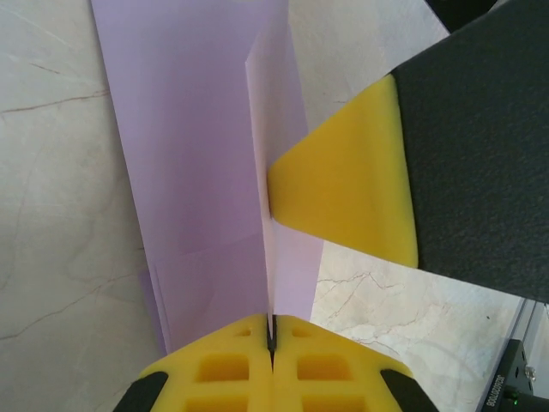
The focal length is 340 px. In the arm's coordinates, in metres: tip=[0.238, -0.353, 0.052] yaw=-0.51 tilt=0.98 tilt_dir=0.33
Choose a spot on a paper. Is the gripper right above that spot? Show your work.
Paper: pixel (176, 55)
Going straight down, the gripper lands at: (209, 325)
Error right in the image ~ -0.019 m
Error up in the image ~ 0.095 m
Image right, in the arm's axes = (cos(yaw), sin(yaw)) = (cos(-0.51), sin(-0.51)) = (0.873, -0.488)
Image up, in the arm's axes = (-sin(yaw), cos(yaw)) = (0.488, 0.873)
Move = error right * image right + error up * image up = -0.019 * (0.873, -0.488) + 0.095 * (0.488, 0.873) = (0.030, 0.092) m
Target = tip + move = (0.238, -0.353) + (0.030, 0.092) = (0.268, -0.261) m
Length of the move = sqrt(0.030**2 + 0.092**2) = 0.097 m
Lined up (within 0.02 m)? 0.097 >= 0.02, so no
